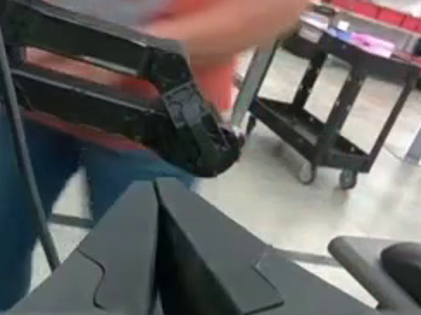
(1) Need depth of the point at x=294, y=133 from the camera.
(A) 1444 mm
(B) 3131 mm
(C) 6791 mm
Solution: B
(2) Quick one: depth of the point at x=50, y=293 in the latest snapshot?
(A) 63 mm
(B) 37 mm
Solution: A
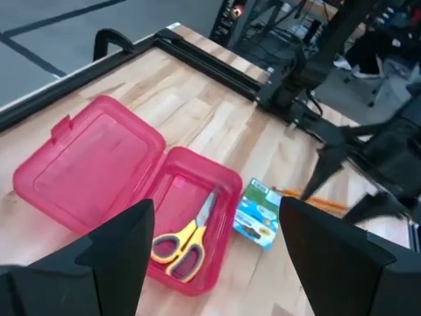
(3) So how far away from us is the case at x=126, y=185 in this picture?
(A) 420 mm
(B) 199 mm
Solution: A
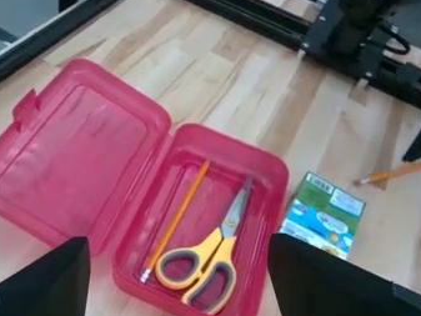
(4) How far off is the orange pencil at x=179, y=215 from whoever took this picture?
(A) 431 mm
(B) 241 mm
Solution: A
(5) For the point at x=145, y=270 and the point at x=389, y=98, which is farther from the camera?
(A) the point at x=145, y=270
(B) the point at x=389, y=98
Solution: B
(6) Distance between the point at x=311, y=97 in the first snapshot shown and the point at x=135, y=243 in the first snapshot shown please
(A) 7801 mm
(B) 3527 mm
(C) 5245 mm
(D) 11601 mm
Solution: B
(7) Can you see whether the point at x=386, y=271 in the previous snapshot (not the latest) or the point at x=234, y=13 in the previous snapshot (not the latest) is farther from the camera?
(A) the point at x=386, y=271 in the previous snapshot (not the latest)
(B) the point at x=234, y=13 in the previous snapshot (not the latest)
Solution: B
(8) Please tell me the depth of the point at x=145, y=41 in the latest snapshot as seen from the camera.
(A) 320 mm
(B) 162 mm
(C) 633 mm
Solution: C
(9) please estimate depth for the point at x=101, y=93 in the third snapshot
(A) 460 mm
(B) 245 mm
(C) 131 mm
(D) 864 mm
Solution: A
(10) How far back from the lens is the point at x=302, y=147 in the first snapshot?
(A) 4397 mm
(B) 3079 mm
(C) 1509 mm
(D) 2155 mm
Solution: B
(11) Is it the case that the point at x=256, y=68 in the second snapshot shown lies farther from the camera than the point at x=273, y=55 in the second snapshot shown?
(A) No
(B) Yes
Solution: A
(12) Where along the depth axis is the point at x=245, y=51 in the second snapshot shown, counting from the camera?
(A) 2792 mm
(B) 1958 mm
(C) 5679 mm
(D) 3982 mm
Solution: A
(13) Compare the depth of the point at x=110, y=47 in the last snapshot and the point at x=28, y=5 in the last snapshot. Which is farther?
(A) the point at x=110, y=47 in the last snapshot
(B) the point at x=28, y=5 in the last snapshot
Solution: B
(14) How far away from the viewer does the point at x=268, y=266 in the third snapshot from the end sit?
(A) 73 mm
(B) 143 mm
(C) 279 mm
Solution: A
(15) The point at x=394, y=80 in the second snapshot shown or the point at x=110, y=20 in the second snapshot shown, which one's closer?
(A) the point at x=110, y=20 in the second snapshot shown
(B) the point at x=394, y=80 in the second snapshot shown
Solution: A
